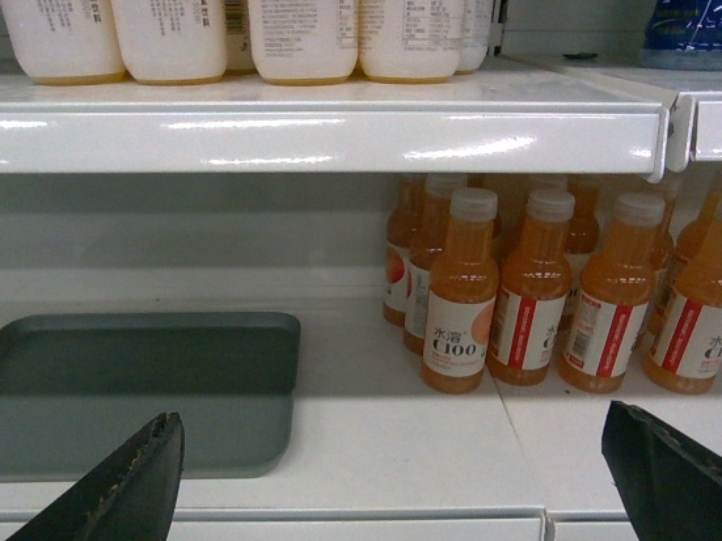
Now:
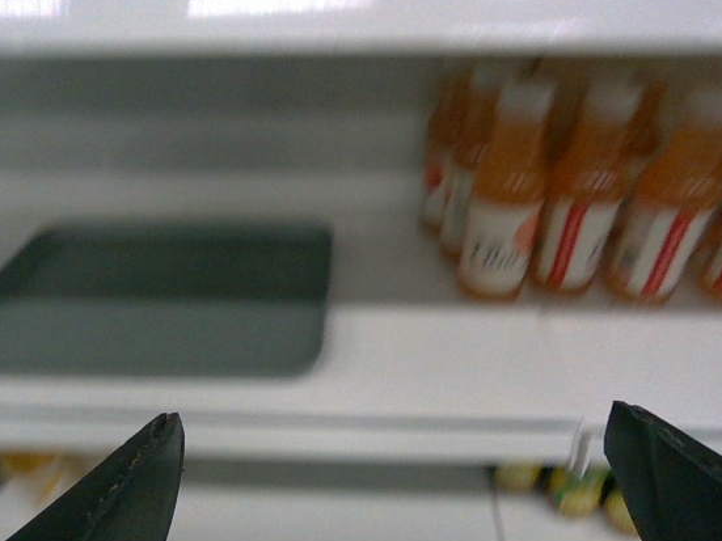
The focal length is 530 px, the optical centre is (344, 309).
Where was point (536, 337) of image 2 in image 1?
[499, 424]
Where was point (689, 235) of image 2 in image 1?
[632, 323]
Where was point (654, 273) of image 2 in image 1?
[604, 359]
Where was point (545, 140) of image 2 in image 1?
[495, 240]
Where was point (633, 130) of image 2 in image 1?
[573, 229]
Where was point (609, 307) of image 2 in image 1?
[566, 392]
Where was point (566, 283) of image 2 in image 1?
[524, 370]
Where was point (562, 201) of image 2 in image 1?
[514, 295]
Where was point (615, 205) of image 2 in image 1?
[561, 298]
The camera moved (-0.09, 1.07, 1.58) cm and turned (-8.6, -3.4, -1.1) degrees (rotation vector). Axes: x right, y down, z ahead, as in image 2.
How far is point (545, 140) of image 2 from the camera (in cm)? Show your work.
Same point in image 1: (495, 240)
Lens distortion: small
With the camera's turn undone = (495, 240) rotated by (8.6, 3.4, 1.1) degrees = (537, 158)
Disparity in y = 158 - 140 = 18 px
Pixels from centre = 158 - 309 = -151 px
Depth = (focal length * move down - pixels from centre * move ahead) / disparity = (530 * 1.07 - (-151) * 1.58) / 18 = (567.1 - (-238.58)) / 18 = 805.68 / 18 = 44.8 cm
